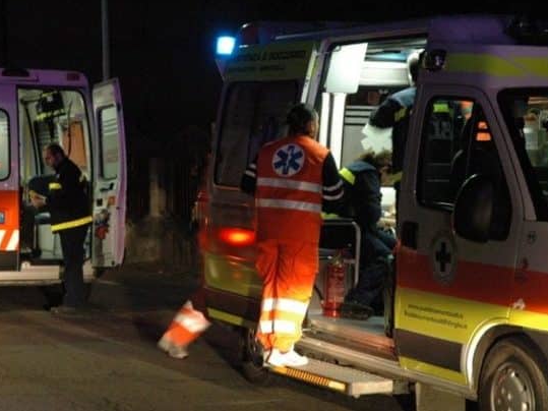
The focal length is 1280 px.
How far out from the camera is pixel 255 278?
8.51 meters

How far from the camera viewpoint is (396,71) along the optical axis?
984 centimetres

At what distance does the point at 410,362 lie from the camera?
703 cm

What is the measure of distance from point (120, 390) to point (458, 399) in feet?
8.08

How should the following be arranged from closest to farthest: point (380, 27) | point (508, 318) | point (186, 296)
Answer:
point (508, 318) → point (380, 27) → point (186, 296)

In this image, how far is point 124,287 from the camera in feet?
49.8

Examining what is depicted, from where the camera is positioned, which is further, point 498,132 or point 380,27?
point 380,27

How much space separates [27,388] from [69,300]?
3949 mm

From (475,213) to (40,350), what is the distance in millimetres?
4975

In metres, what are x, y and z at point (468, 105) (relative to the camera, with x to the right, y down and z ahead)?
(1.02, -0.53, 6.74)

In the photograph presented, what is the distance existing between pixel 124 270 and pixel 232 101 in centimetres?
816

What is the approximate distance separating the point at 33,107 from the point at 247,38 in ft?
20.5

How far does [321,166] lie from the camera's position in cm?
789

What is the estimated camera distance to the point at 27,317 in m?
12.3

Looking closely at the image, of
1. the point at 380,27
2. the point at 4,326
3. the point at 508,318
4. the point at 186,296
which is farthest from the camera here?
the point at 186,296

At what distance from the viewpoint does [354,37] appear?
7.93 meters

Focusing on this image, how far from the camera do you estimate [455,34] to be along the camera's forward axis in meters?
6.85

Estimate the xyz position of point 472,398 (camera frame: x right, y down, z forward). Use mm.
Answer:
(1038, 1009, 6711)

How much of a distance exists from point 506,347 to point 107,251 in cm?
702

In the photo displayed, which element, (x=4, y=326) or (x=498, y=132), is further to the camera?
(x=4, y=326)

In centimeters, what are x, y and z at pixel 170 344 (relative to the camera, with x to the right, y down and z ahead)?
(-79, 106, 980)

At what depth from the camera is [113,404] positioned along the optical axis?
816cm

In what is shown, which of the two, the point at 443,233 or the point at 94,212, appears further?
the point at 94,212
